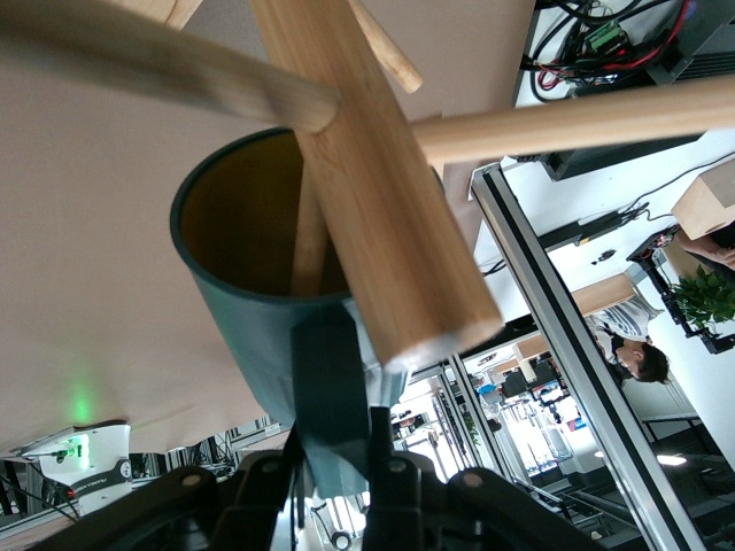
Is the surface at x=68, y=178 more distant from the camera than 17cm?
yes
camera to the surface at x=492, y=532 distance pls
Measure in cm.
The photo places the surface at x=492, y=532 at a depth of 9.9cm.
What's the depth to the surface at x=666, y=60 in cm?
In camera coordinates, the surface at x=666, y=60 has a depth of 48.0cm.
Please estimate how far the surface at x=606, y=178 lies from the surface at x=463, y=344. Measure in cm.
As the crow flies, the surface at x=606, y=178 to the surface at x=463, y=344 is 87.7cm.
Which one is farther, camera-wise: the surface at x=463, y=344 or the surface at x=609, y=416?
Of the surface at x=463, y=344 and the surface at x=609, y=416, the more distant from the viewpoint is the surface at x=609, y=416.
